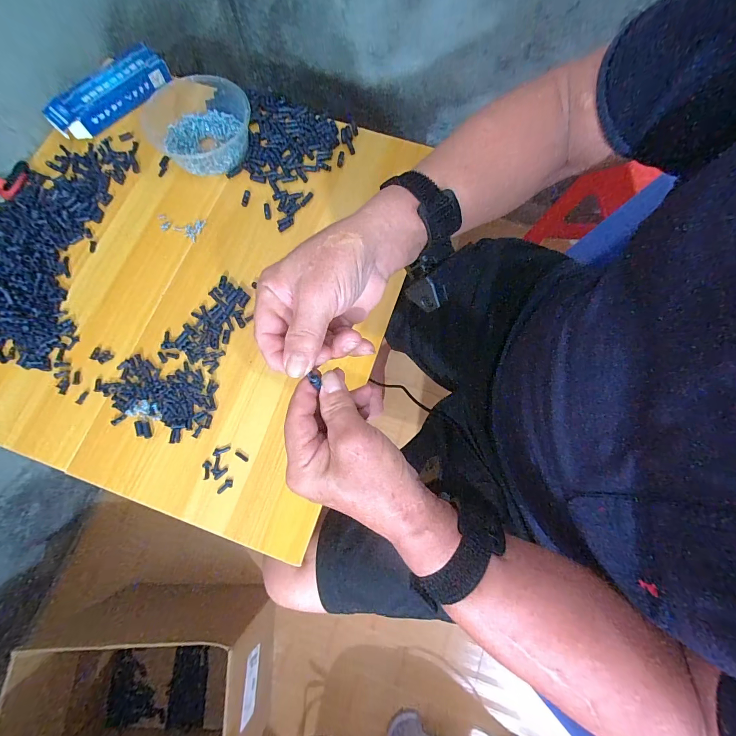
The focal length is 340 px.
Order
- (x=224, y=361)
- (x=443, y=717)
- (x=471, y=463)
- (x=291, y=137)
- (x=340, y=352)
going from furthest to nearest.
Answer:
1. (x=443, y=717)
2. (x=291, y=137)
3. (x=224, y=361)
4. (x=471, y=463)
5. (x=340, y=352)

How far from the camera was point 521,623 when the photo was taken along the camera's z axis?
20.6 centimetres

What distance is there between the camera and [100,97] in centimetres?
48.5

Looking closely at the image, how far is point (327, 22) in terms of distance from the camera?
69.0cm

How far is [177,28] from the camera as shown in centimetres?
65.2

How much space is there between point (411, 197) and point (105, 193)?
19.06 inches

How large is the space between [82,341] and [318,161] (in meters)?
0.40

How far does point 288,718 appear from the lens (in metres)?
0.76

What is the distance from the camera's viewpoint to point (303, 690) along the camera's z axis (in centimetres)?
77.1

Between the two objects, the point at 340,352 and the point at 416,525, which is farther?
the point at 340,352

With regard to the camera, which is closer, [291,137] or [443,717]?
[291,137]

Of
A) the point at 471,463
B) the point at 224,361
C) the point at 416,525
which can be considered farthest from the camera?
the point at 224,361

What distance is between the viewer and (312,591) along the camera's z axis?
376 mm

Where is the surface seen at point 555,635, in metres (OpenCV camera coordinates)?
(0.112, 0.160, 0.202)

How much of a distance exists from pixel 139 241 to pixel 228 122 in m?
0.22

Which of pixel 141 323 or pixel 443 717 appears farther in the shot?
pixel 443 717

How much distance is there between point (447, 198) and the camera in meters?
0.26

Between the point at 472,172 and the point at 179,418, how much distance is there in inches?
15.70

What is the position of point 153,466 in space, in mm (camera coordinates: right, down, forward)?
(-250, 114, 395)

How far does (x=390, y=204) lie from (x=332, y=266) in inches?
2.74

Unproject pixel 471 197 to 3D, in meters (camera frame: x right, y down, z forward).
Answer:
(0.083, -0.136, 0.272)

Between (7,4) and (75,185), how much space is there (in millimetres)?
229

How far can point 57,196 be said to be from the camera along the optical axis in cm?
47.1
